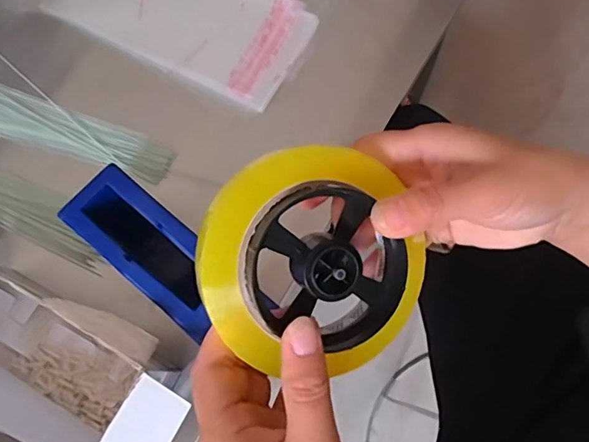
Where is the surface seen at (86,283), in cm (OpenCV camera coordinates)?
(-21.1, 6.3, 51.6)

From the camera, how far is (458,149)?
0.24 m

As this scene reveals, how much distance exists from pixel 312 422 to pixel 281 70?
1.500ft

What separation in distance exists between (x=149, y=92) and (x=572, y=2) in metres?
1.18

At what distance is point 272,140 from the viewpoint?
558 millimetres

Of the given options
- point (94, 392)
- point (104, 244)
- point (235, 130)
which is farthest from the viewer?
point (235, 130)

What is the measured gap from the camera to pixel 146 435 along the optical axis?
14.49 inches

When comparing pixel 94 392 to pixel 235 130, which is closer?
pixel 94 392

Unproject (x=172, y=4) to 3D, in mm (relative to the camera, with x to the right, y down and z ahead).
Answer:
(-155, -274, 614)

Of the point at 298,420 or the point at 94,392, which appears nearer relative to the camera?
the point at 298,420

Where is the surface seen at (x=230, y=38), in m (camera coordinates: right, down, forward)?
(-0.079, -0.224, 0.595)

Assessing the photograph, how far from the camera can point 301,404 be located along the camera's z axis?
0.20 metres

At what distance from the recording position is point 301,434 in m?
0.20

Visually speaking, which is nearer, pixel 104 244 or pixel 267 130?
pixel 104 244

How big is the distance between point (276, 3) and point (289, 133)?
0.17 metres

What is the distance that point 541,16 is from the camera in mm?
1225

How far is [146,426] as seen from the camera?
0.37 m

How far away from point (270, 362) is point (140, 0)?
0.55 metres

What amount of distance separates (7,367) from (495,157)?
18.66 inches

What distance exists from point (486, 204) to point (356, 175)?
0.201 feet

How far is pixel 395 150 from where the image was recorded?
248 millimetres

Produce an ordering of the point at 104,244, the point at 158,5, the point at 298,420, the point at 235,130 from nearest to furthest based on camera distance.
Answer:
the point at 298,420
the point at 104,244
the point at 235,130
the point at 158,5

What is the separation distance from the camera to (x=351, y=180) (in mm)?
234
